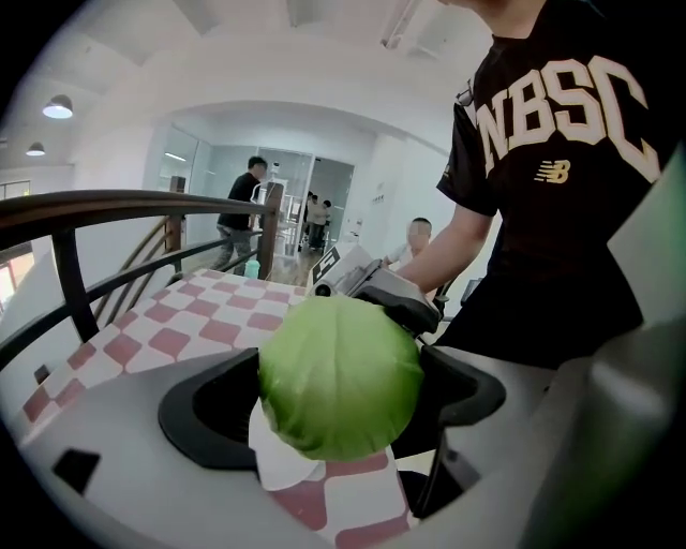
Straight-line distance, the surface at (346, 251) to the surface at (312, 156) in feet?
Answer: 12
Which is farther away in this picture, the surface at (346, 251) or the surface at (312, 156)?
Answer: surface at (312, 156)
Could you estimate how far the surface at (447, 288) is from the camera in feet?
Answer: 4
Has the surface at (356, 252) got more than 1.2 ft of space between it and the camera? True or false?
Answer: False
